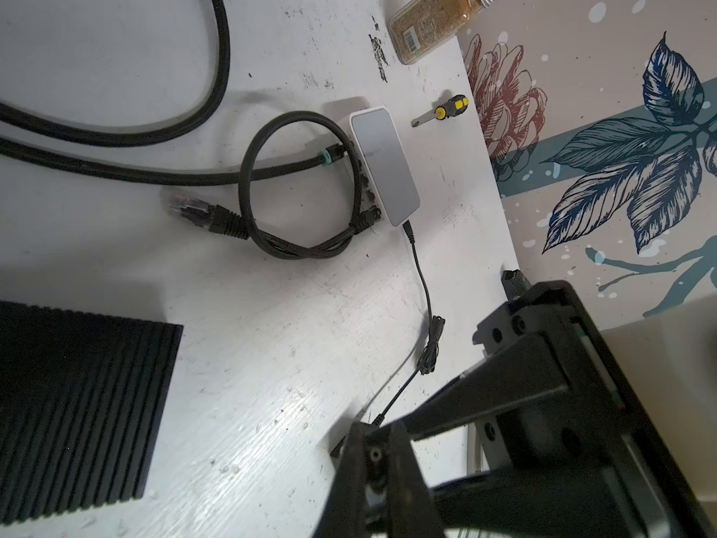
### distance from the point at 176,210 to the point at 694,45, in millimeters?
691mm

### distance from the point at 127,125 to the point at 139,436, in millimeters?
141mm

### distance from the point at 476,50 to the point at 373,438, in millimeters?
693mm

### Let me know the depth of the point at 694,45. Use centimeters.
40.5cm

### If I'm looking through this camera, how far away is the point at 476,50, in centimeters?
57.1cm

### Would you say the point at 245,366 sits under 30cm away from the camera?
Yes

